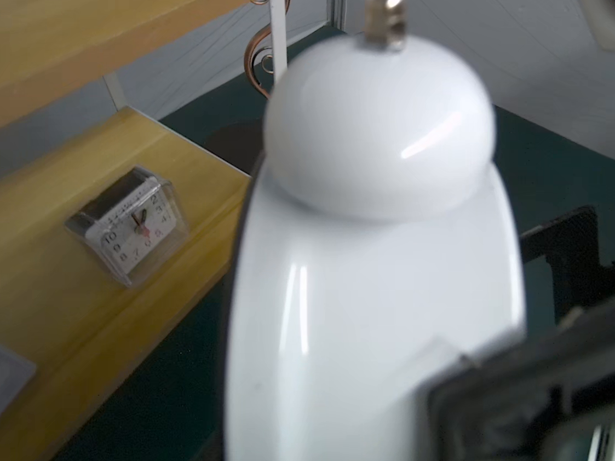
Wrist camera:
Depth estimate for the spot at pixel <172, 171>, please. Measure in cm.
About 33.0 cm.

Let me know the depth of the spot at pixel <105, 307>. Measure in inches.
10.5 in from the camera.

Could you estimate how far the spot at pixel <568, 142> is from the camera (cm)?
Around 60.5 cm.

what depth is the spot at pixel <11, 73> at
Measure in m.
That's 0.113 m.

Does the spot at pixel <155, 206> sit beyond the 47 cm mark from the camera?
no

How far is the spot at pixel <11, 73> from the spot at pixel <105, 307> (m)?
Around 0.182 m, point to point.

